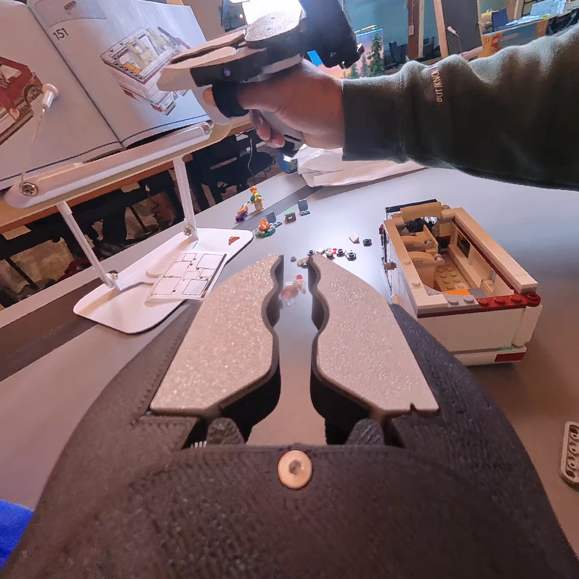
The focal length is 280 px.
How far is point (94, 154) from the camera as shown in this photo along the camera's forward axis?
26.5cm

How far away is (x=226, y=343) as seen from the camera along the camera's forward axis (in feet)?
0.27

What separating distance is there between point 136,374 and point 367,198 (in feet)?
1.46

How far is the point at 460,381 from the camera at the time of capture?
2.76 inches

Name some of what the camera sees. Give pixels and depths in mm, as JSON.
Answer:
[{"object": "white stand", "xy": [136, 301], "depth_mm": 360}, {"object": "roof", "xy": [451, 279], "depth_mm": 223}, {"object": "booklet", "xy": [114, 61], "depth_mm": 267}, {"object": "grey table", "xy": [560, 359], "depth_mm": 183}]

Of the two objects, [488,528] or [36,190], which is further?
[36,190]

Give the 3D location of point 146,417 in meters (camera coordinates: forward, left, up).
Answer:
(0.064, 0.031, -0.028)

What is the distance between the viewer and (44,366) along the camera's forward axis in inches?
12.14

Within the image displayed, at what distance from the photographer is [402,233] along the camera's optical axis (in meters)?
0.24

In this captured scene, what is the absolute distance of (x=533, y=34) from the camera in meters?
1.00

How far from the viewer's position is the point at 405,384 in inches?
2.73

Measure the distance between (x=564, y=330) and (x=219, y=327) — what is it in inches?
9.61

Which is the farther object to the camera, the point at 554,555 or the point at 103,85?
the point at 103,85

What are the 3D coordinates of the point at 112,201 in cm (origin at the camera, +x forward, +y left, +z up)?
(146.3, 90.7, 46.2)

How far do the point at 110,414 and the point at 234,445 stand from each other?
29mm

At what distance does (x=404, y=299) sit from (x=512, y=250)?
16.9cm

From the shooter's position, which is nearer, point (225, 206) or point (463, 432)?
point (463, 432)

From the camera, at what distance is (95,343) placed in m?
0.32
